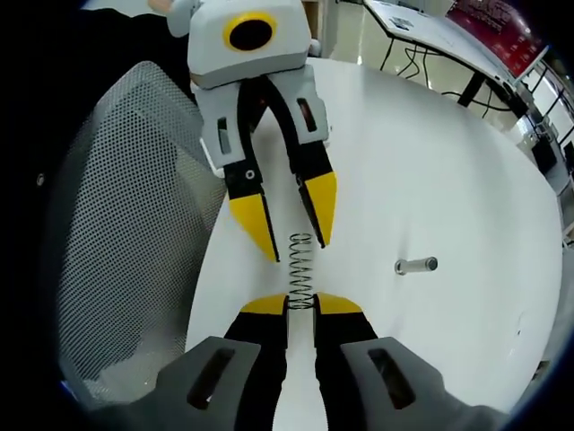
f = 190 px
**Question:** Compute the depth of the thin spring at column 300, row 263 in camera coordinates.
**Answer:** Approximately 182 mm

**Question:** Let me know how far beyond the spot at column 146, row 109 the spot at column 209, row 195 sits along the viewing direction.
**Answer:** Approximately 109 mm

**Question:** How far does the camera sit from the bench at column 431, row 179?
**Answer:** Approximately 205 mm

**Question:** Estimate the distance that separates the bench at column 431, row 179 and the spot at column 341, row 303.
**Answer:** Approximately 216 mm

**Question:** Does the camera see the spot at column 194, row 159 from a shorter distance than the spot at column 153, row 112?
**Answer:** No

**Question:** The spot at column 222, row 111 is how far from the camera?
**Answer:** Approximately 106 mm

